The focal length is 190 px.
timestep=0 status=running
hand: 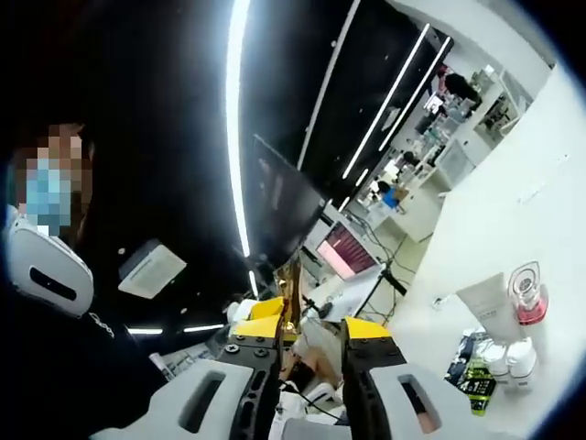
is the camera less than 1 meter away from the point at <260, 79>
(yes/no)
no

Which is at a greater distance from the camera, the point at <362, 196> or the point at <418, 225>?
the point at <362, 196>

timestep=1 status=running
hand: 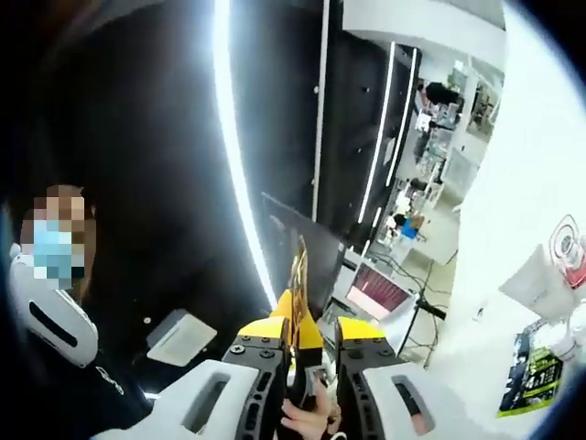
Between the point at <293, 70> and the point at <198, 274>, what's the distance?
3.04 meters

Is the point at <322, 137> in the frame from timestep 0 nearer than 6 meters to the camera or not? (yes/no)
yes

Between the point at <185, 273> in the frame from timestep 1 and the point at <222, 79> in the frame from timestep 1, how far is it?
2.26 meters

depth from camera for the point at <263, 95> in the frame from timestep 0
2.03 meters

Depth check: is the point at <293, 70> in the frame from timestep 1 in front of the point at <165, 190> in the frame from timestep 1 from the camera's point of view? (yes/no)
no

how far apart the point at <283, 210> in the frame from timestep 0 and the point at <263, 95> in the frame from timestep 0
2.09 meters

